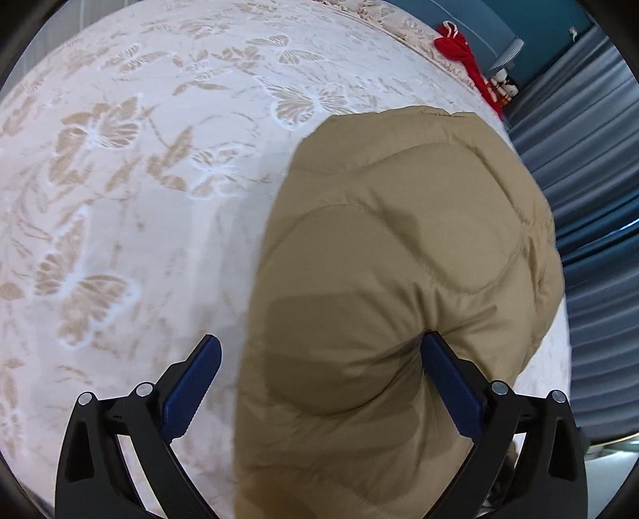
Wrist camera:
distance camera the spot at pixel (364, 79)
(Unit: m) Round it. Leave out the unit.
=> 0.36
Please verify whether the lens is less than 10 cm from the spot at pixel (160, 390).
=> Yes
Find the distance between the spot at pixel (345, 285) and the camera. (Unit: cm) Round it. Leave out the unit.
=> 10
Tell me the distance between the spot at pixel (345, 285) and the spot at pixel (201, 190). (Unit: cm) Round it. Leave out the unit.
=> 15
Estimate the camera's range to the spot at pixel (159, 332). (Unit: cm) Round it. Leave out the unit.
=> 14
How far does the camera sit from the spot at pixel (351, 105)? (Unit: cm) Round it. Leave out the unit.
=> 31
